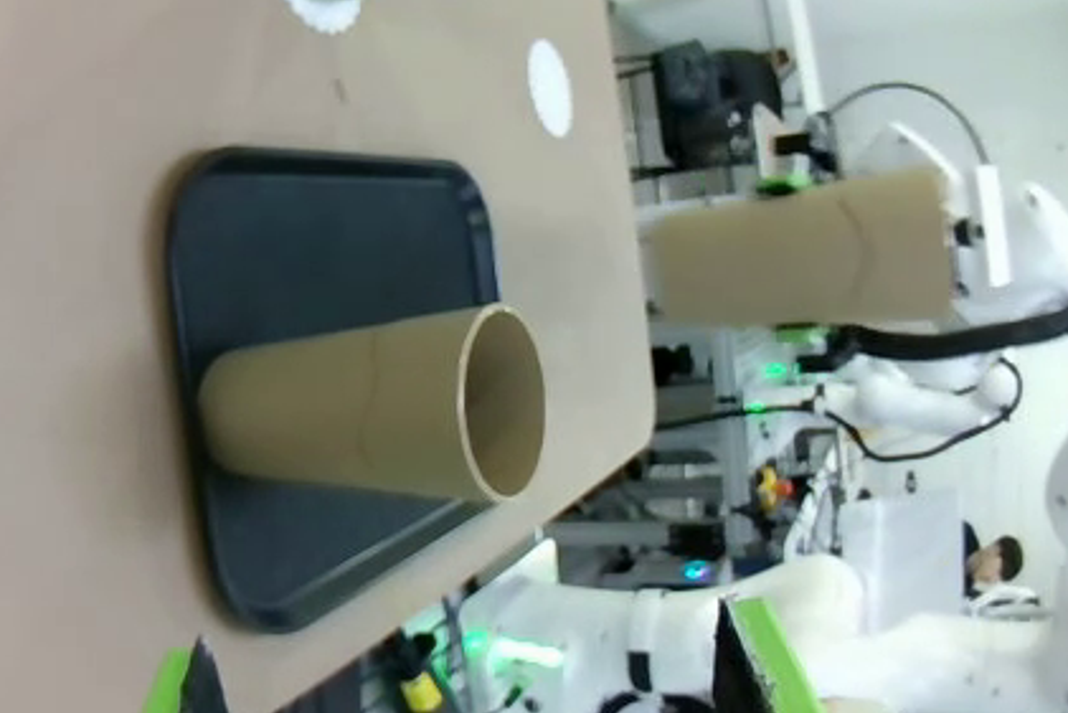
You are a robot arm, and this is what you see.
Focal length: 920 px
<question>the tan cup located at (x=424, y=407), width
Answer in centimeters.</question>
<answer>7.1 cm.</answer>
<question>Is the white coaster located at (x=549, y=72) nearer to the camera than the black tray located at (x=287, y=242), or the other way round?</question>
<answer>The black tray.</answer>
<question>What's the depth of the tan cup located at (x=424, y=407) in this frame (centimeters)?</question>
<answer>36.5 cm.</answer>
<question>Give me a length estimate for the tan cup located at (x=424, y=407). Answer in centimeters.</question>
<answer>16.6 cm.</answer>
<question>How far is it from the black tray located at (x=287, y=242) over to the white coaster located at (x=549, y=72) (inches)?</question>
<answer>18.1 in.</answer>
